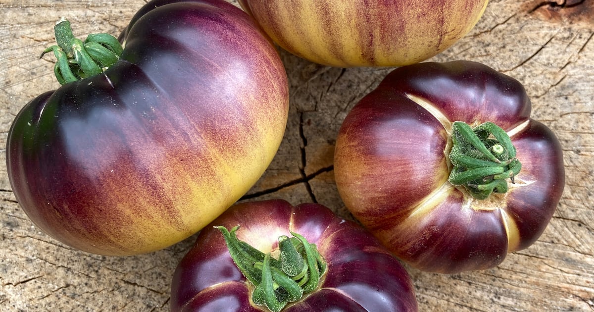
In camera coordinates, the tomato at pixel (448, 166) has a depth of 11 inches.
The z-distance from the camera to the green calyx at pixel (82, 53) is 10 inches.
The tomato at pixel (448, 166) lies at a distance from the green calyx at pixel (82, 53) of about 6 inches.
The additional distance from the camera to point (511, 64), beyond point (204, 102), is 3 inches.
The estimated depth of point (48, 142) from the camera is 10 inches.
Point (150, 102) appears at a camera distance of 10 inches.
